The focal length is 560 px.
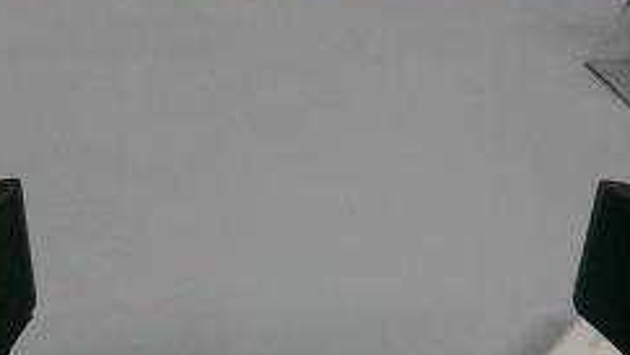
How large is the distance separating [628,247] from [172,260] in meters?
0.164

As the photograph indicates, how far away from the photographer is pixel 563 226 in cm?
29.4

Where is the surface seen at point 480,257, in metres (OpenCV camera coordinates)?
(0.075, 0.037, 0.264)

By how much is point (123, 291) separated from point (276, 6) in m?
0.243

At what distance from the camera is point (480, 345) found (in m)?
0.228

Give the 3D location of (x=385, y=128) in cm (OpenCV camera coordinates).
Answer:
(3.8, -2.7, 31.5)

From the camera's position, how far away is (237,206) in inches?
9.69

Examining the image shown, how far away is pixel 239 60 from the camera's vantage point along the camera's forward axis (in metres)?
0.326

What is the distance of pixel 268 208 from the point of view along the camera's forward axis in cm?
25.0

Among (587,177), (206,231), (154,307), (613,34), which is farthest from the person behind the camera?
(613,34)

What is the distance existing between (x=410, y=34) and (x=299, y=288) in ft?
0.782

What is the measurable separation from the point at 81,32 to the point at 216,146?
0.367ft

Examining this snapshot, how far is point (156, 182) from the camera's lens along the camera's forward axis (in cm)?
24.3

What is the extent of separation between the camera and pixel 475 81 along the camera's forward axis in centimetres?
37.7

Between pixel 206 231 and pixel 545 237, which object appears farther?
pixel 545 237

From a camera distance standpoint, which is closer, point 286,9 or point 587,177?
point 587,177

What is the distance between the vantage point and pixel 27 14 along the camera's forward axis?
1.002ft

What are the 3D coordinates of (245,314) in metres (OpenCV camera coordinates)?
(-0.026, 0.052, 0.208)

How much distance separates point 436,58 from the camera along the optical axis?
0.386 meters

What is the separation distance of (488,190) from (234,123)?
136 millimetres

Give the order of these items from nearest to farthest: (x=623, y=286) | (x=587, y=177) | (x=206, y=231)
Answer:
(x=623, y=286)
(x=206, y=231)
(x=587, y=177)

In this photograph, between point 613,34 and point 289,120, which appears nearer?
point 289,120

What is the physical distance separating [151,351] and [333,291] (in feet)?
0.249
